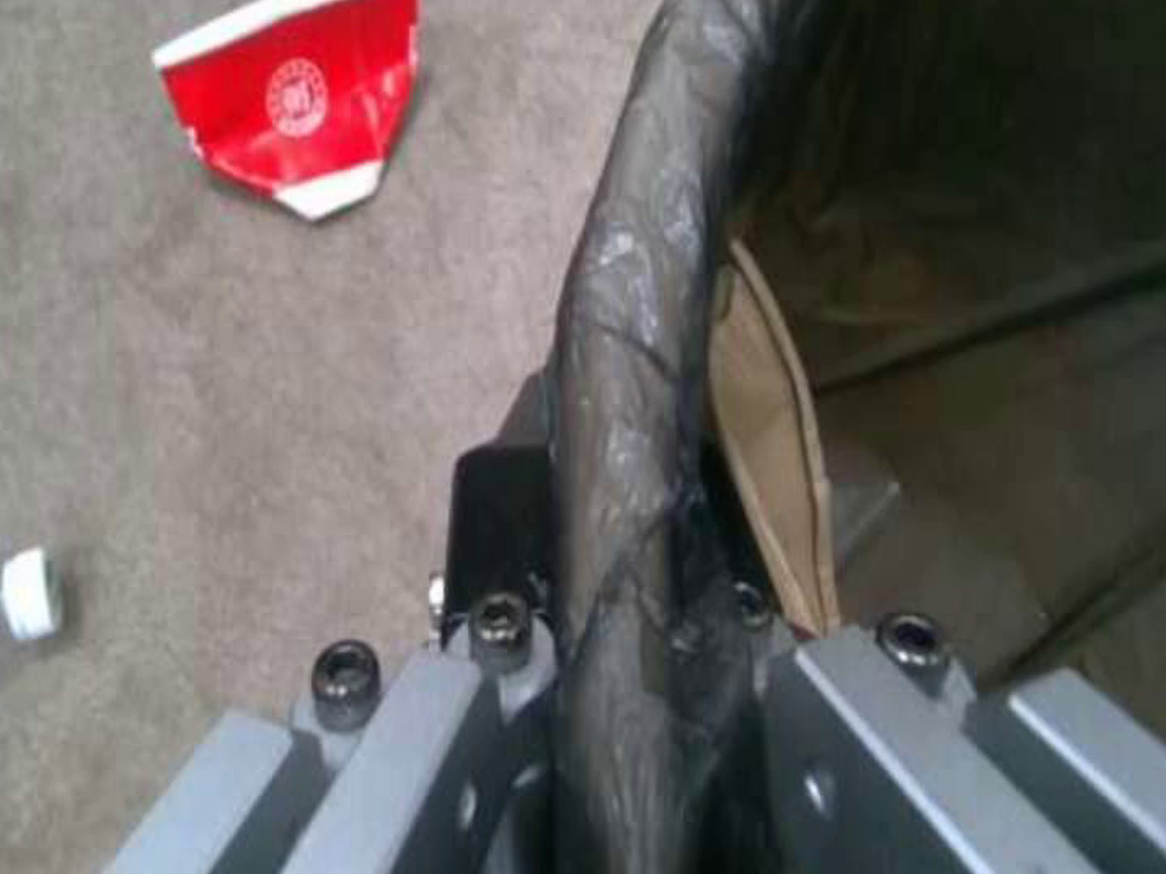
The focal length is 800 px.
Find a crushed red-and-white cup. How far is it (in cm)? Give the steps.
Position in the image: (287, 87)
Edges: (195, 152), (417, 51)
Apparent size = √((417 - 195)² + (152 - 51)²) = 244 px
Actual size ≈ 14.5 cm
Distance from the camera = focal length · actual size / apparent size = 800 · 14.5 / 244 = 47.5 cm
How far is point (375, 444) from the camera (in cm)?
45.2
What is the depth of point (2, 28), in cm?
55.2
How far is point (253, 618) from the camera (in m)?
0.414
